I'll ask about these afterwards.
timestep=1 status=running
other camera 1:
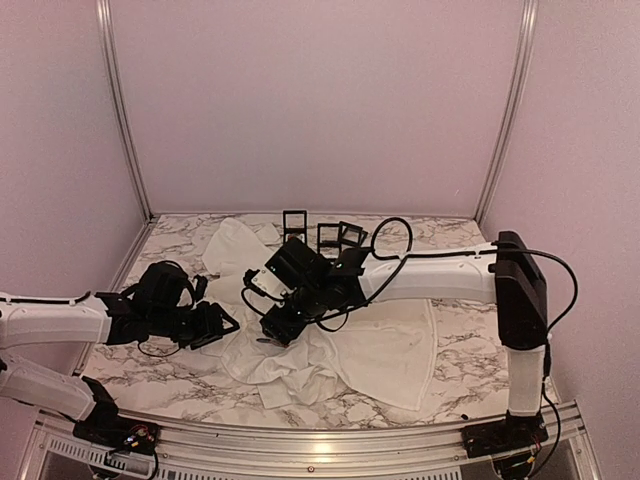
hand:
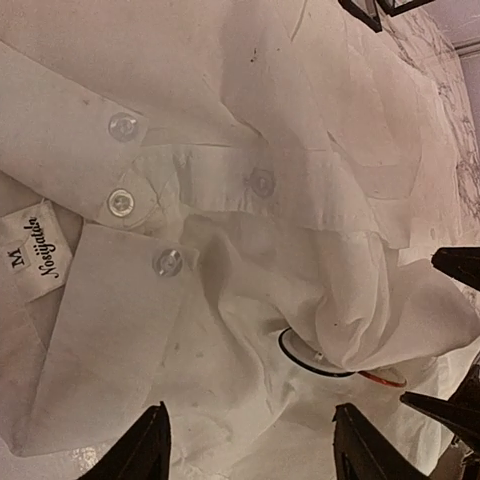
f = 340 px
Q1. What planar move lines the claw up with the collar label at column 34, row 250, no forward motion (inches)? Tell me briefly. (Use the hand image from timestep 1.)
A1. Go 3.3 in to the left and 1.5 in up.

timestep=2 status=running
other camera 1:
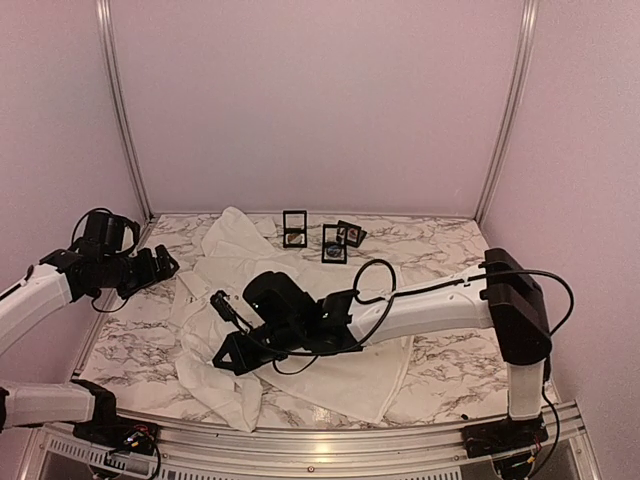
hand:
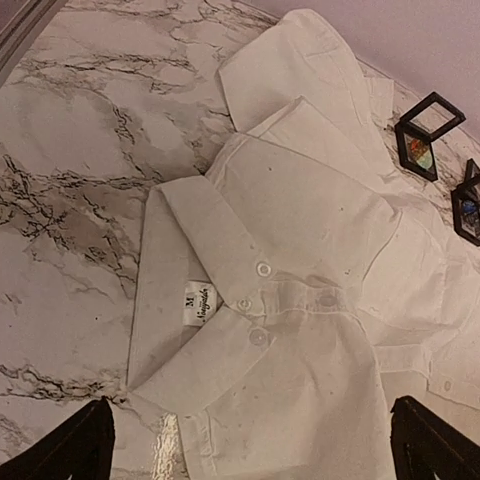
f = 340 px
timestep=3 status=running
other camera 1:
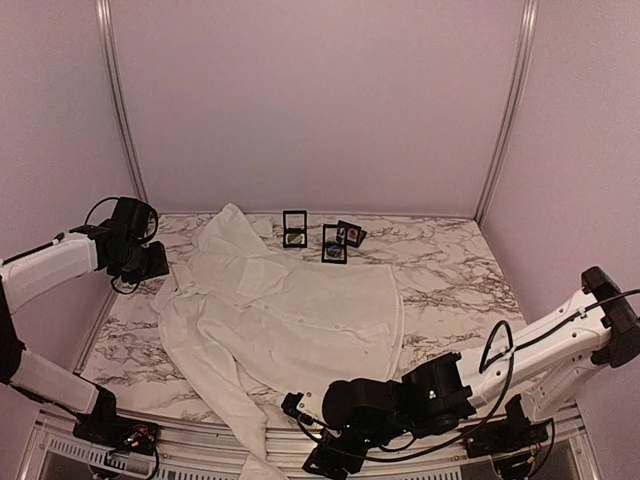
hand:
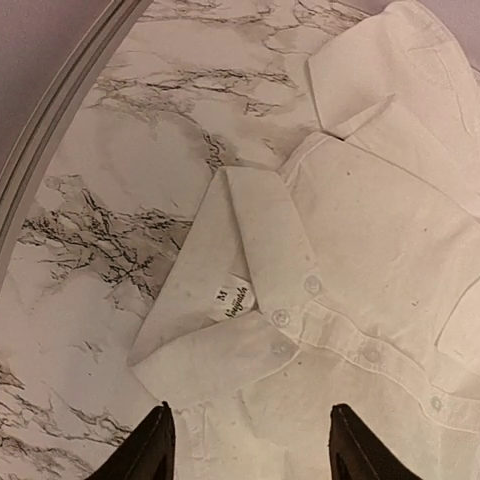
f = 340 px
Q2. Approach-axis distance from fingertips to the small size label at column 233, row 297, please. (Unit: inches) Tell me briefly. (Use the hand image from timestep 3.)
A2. That'd be 5.2 in.

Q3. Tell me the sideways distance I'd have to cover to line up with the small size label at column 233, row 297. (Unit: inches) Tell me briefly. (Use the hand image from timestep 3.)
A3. Estimate: 0.5 in to the left.

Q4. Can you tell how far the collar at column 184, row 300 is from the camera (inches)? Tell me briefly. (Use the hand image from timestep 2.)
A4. It's 9.8 in away.

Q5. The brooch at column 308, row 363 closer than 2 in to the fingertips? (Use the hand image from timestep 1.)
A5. No.

